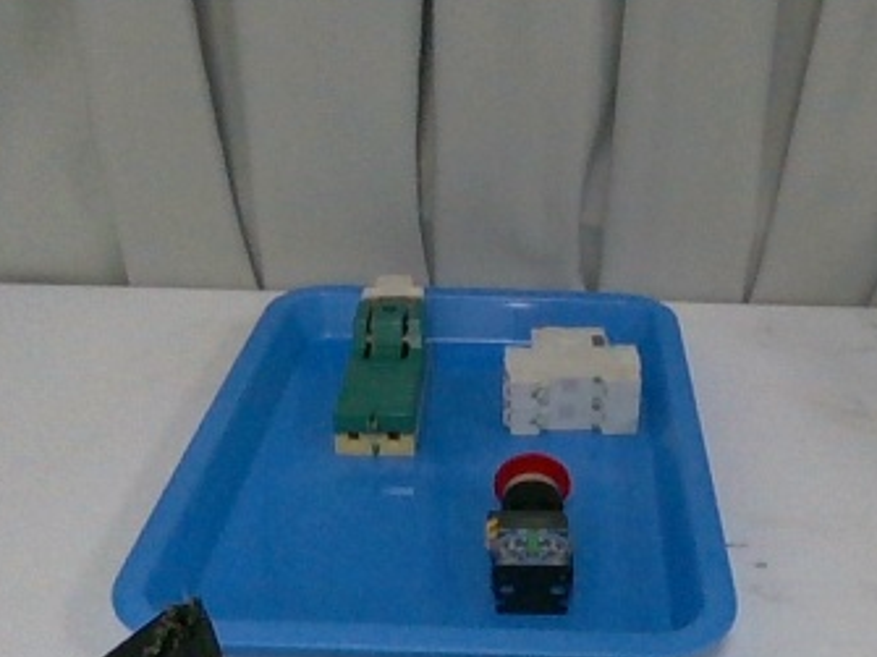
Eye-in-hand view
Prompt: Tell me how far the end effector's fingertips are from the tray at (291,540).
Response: 16.8 inches

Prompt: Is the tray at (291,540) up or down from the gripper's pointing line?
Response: down

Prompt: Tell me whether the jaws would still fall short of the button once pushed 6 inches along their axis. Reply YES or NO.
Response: YES

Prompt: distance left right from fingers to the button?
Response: 0.2 inches left

